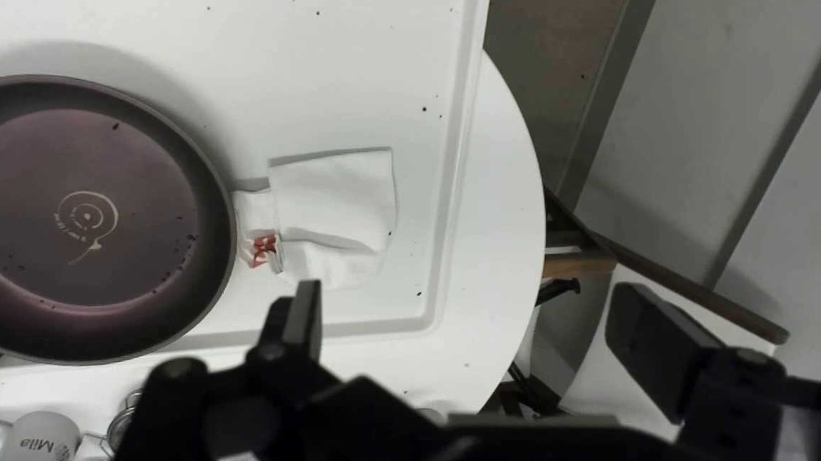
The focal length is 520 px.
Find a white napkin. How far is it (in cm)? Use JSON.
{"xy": [317, 221], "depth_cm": 61.2}
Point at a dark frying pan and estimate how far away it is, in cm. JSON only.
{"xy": [73, 235], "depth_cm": 55.8}
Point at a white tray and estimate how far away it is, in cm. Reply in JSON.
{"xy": [301, 68], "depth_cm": 53.4}
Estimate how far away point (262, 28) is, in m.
0.509
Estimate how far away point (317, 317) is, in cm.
13.9
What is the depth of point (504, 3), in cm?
128.5
